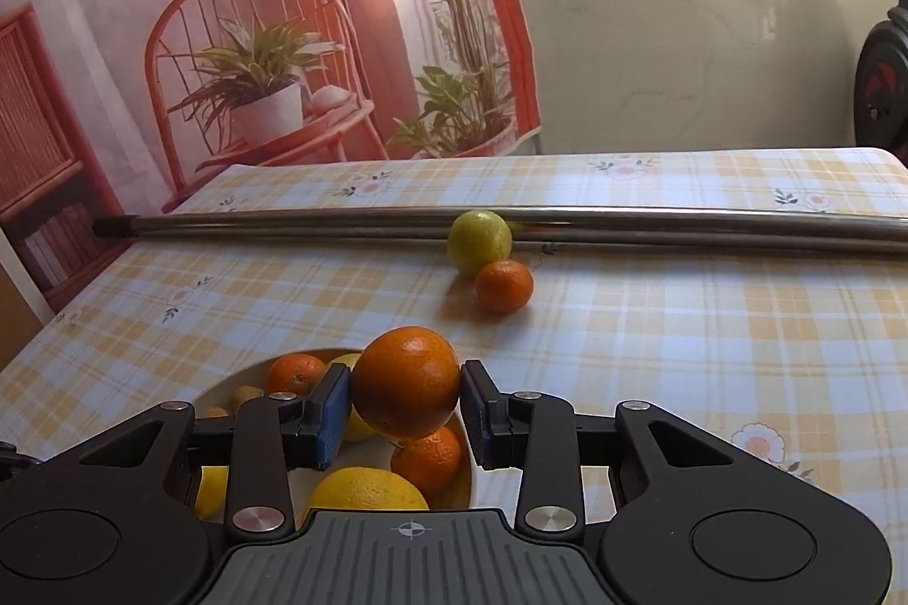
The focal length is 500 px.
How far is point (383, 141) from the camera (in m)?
1.029
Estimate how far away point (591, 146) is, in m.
1.391
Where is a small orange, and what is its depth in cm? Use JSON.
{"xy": [503, 285], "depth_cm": 30.9}
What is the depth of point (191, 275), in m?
0.480
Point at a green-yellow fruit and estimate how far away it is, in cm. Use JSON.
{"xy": [480, 242], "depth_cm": 33.7}
